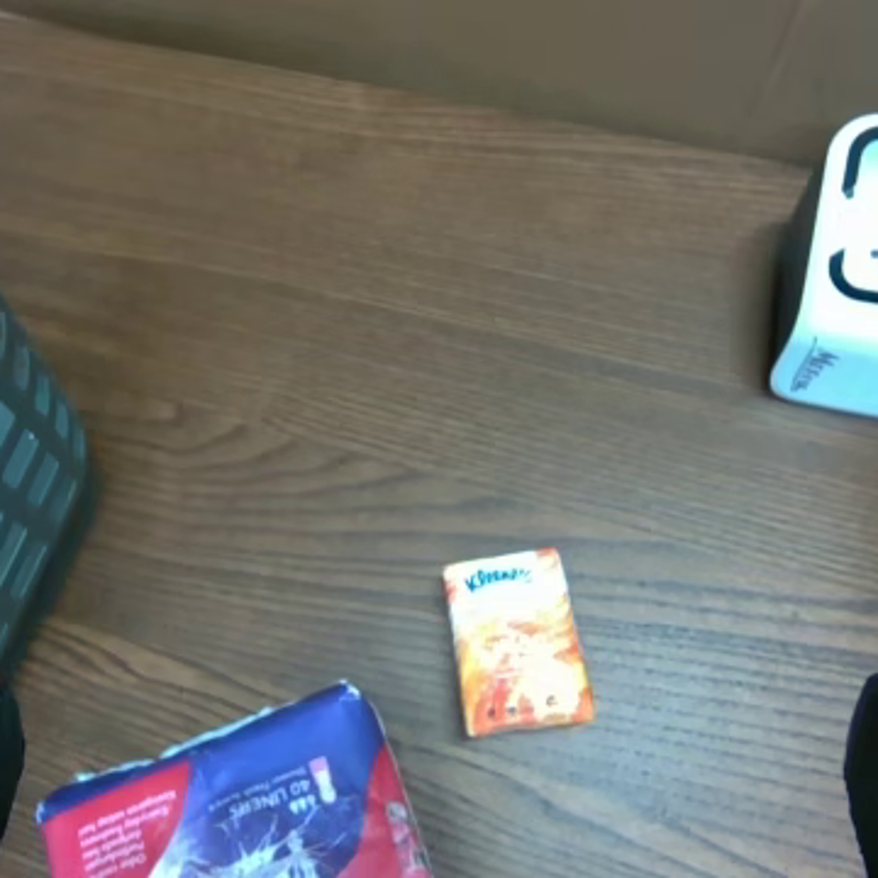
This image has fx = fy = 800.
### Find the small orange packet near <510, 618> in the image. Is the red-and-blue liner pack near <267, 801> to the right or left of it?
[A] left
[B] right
[A]

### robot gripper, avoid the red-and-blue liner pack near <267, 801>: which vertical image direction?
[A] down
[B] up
[B]

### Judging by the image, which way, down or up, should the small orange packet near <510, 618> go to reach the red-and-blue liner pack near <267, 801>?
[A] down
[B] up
[A]

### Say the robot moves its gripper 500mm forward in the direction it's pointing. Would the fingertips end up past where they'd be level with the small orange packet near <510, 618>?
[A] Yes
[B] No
[A]

